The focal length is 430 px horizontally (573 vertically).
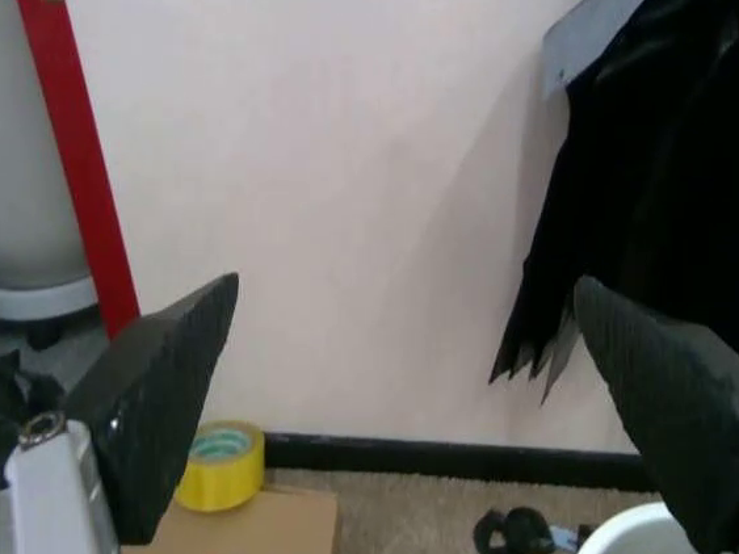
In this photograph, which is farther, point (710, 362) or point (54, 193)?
point (54, 193)

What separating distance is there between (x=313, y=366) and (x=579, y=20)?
0.43m

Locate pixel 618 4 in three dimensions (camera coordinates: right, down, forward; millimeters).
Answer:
(187, -153, 317)

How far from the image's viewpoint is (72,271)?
80.3 centimetres

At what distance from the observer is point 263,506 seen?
21.49 inches

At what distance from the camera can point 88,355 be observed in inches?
33.19

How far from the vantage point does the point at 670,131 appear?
1.098 ft

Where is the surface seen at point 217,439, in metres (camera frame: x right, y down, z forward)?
(-0.215, 0.173, 0.592)

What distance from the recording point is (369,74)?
441 mm

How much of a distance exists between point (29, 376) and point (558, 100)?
2.837 feet

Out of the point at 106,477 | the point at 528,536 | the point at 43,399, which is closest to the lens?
the point at 106,477

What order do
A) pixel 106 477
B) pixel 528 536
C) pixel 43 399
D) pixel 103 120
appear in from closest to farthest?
1. pixel 106 477
2. pixel 103 120
3. pixel 528 536
4. pixel 43 399

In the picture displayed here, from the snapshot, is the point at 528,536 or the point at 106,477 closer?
the point at 106,477

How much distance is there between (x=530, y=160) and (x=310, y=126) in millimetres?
243

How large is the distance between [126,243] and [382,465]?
0.42m

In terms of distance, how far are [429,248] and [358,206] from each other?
93 mm

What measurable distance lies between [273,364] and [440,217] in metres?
0.28

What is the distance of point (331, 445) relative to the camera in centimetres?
63.4

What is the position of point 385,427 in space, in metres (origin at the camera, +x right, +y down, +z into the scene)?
(0.024, 0.167, 0.620)

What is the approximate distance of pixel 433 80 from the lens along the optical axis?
17.30 inches

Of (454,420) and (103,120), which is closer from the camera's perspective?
(103,120)

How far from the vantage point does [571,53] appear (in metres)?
0.35

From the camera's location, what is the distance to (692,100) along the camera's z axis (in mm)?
320
